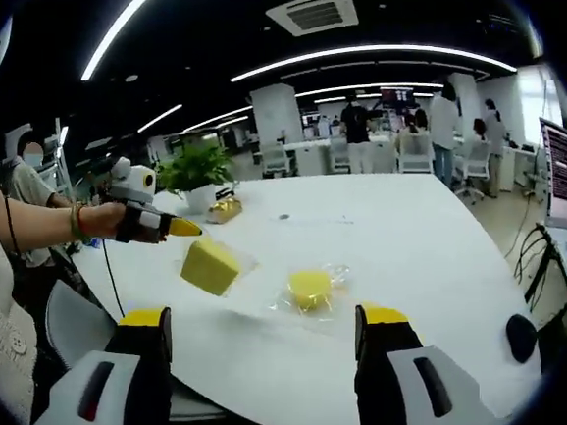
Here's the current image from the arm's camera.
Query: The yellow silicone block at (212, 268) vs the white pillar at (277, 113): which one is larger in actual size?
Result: The white pillar.
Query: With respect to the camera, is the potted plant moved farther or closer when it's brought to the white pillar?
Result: Farther.
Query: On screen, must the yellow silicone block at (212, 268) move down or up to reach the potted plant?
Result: Up.
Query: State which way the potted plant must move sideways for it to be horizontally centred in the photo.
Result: Right.
